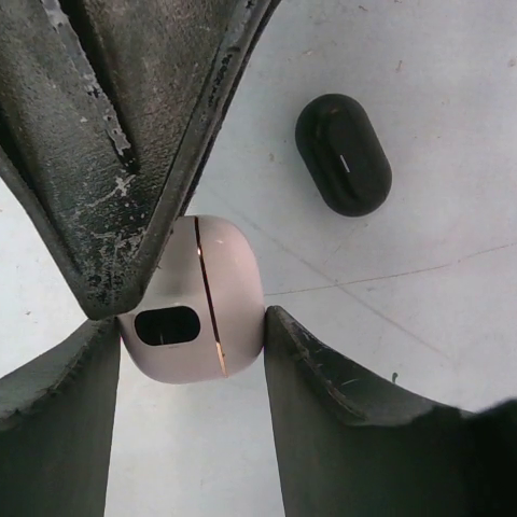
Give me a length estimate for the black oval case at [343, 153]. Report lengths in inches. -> 2.6 in.
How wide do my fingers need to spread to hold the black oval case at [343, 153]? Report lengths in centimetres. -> 3.8 cm.
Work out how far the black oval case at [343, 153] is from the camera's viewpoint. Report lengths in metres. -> 0.232 m.
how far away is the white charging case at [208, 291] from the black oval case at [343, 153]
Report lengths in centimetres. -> 13.9 cm.
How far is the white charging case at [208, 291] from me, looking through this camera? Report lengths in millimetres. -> 129 mm.
